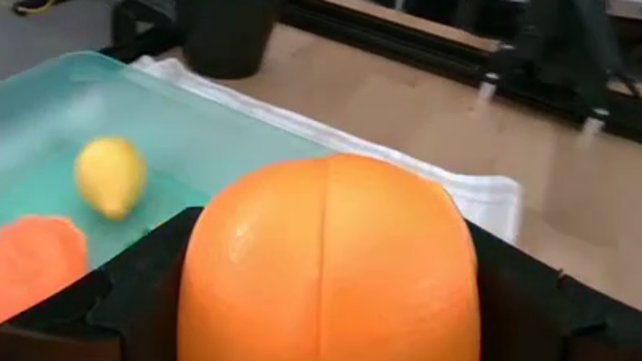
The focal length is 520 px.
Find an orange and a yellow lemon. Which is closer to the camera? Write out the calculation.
Orange: pixel (331, 325), depth ≈ 7.0 cm
Yellow lemon: pixel (112, 172), depth ≈ 30.2 cm
Depths: 7.0 < 30.2
Closer: orange
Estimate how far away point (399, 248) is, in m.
0.074
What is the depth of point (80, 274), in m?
0.236
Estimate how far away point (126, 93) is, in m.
0.359
